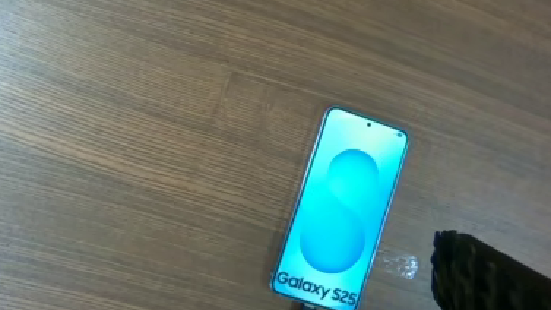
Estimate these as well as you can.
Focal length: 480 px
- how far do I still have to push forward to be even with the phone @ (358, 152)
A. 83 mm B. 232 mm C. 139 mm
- B
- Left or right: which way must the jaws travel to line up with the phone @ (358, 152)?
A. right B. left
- A
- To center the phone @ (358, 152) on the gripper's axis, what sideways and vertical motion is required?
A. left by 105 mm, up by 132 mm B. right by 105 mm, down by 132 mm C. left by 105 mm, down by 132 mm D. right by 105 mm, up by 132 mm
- B
